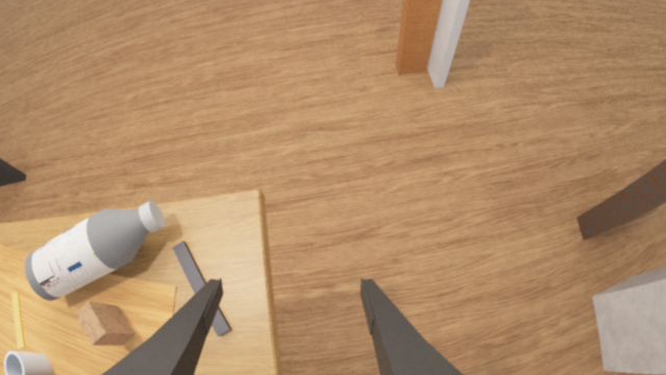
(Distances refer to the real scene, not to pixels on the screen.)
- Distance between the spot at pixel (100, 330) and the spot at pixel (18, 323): 8.2 inches
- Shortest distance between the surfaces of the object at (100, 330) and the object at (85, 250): 1.2 inches
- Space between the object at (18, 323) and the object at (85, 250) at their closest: 3.6 inches
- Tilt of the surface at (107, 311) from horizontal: 90°
